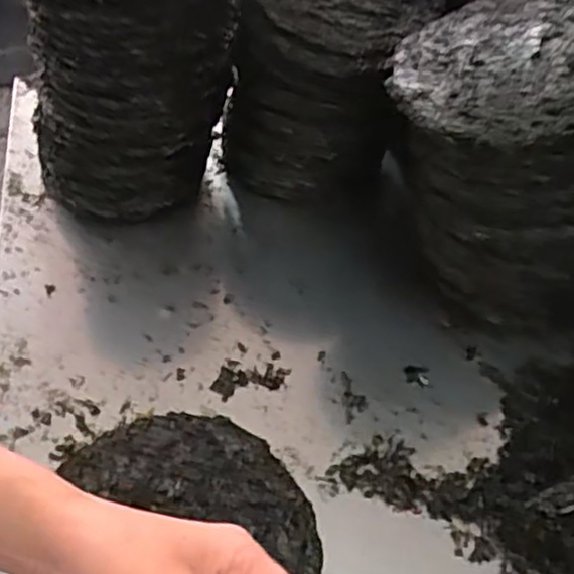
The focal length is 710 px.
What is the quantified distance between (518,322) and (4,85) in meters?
2.10

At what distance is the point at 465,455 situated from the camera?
686 mm

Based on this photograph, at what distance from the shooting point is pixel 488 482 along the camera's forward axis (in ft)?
2.17

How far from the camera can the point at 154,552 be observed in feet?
0.97

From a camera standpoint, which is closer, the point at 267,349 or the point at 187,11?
the point at 187,11

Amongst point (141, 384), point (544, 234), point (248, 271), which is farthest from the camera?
point (248, 271)

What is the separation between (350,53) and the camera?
0.68 metres

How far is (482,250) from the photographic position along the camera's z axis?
68.6cm

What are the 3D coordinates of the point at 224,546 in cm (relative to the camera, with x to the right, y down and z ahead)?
(-2.8, 11.3, 31.4)

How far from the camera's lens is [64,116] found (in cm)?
76.4

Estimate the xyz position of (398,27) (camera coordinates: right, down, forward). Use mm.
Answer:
(108, -252, 693)

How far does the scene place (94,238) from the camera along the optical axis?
84.7 cm

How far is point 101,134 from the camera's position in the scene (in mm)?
752

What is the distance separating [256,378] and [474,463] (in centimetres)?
22.3

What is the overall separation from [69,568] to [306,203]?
25.28 inches

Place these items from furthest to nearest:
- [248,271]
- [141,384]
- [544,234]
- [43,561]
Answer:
[248,271] > [141,384] > [544,234] > [43,561]

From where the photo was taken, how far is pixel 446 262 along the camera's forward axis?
75.5cm

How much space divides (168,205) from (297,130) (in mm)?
180

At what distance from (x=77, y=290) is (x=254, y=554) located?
521 millimetres

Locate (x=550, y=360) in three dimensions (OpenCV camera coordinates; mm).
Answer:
(270, 74, 752)

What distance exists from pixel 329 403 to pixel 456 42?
1.168 ft

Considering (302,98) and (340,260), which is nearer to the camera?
(302,98)

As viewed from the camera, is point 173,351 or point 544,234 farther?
point 173,351
